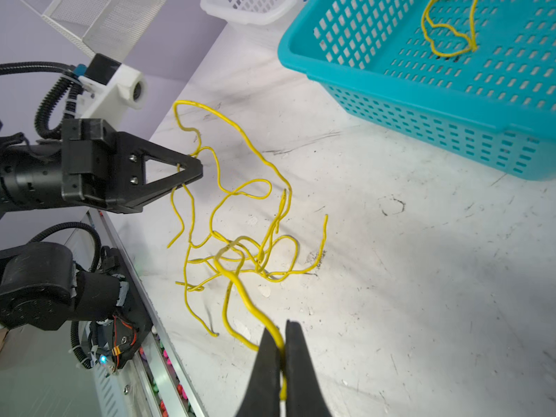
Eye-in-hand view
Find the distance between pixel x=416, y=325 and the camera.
roughly 18.3 cm
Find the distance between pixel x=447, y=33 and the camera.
roughly 25.2 cm
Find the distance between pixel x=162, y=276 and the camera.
roughly 35.3 cm
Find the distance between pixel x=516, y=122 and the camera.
roughly 10.6 cm
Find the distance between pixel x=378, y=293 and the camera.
roughly 20.4 cm
